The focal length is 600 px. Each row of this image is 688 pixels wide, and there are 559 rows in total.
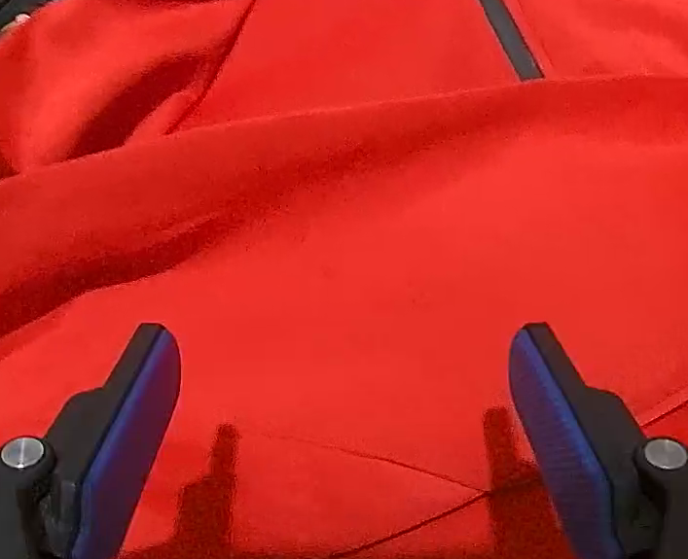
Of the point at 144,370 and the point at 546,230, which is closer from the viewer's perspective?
the point at 144,370

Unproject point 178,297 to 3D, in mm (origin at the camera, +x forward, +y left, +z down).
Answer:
(204, 58, 7)

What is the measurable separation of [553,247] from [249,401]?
0.354 ft

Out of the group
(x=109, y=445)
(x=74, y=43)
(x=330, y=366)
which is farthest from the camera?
(x=74, y=43)

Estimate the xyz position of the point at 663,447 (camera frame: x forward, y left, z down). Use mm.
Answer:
(76, -46, 26)

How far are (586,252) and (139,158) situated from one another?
15.4cm

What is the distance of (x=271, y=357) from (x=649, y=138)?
16.7 centimetres

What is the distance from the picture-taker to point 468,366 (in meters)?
0.172

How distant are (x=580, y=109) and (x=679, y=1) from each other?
9.5cm

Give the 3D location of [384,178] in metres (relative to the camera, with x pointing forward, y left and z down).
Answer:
(0.216, -0.015, -0.037)

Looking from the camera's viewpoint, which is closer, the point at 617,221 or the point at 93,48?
the point at 617,221

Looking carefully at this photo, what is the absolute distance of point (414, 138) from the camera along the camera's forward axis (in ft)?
0.712

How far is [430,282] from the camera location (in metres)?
0.190

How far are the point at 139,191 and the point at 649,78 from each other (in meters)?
0.210

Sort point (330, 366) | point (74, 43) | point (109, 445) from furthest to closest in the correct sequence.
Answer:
point (74, 43) → point (330, 366) → point (109, 445)

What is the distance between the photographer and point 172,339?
0.368 ft

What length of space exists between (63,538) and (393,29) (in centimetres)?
23.8

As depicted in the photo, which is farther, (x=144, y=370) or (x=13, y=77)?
(x=13, y=77)

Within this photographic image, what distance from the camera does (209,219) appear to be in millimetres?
207

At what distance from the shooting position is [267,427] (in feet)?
0.562

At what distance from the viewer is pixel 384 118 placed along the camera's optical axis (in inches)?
8.43

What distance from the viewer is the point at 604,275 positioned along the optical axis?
6.99 inches

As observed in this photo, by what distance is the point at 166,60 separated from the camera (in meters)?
0.231
